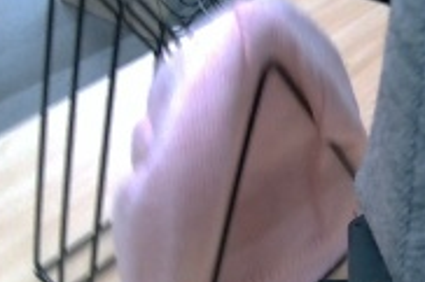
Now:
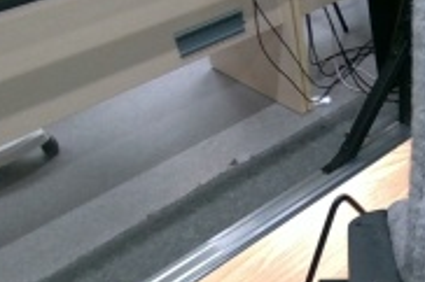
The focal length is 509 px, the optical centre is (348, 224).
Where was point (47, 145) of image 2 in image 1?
out of view
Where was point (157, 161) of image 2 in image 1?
[1, 97]
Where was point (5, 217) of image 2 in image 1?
out of view
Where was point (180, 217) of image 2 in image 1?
hidden
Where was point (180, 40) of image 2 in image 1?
out of view
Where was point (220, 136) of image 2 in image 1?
[72, 69]
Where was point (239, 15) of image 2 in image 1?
out of view
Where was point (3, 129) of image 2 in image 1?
out of view
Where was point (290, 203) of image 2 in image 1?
hidden
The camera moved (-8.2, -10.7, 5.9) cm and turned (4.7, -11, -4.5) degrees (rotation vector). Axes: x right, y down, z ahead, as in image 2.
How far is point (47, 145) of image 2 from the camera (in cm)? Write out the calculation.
Match in image 1: out of view, so can't triangulate
Depth ≈ 160.3 cm
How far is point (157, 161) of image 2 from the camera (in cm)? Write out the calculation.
Match in image 1: (1, 97)
Lens distortion: too large to triangulate
Depth ≈ 155.0 cm
